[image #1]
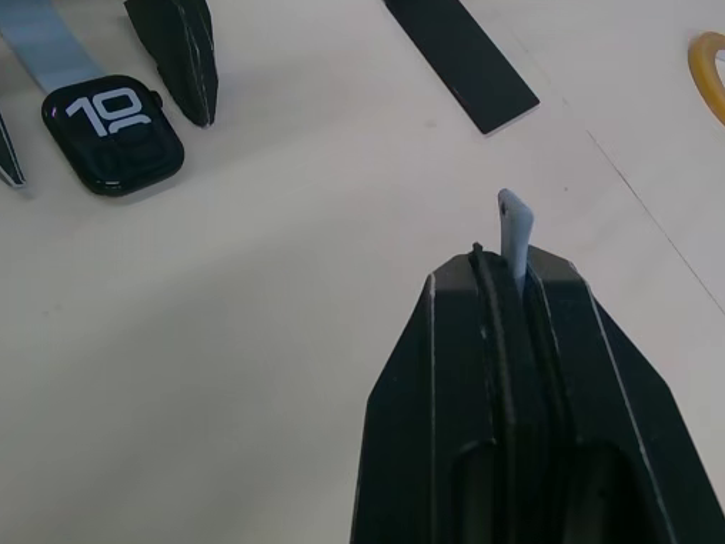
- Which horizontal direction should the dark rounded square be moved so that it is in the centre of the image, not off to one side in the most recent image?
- Right
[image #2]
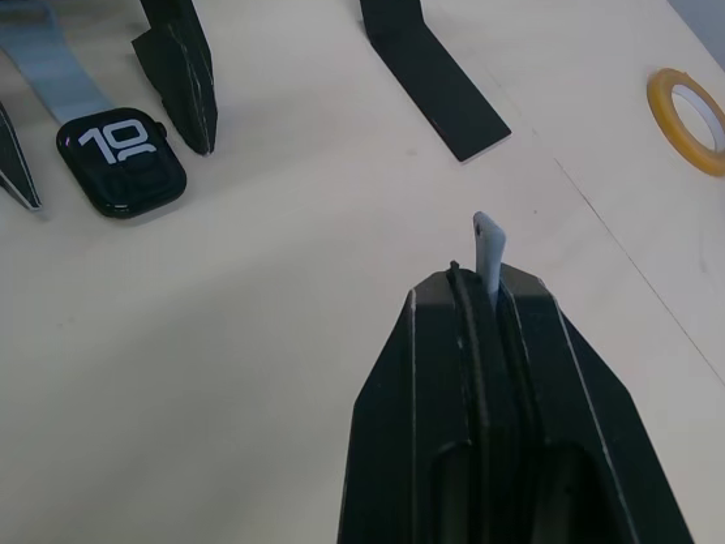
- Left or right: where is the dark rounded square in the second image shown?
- Left
